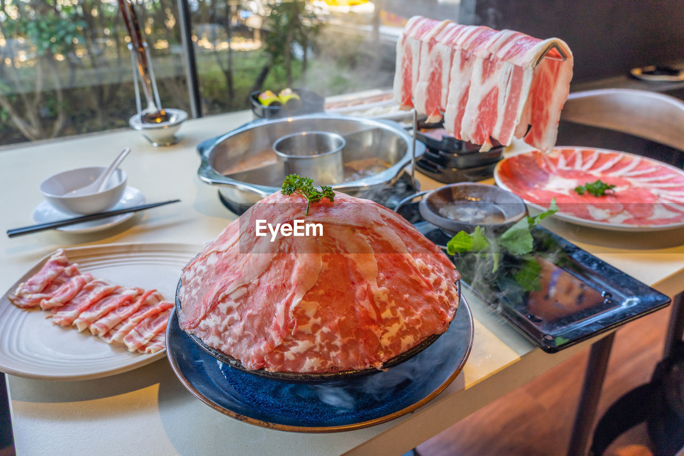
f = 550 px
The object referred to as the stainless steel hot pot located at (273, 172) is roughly 36.5cm long.
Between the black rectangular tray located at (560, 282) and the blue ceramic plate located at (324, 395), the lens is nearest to the blue ceramic plate.
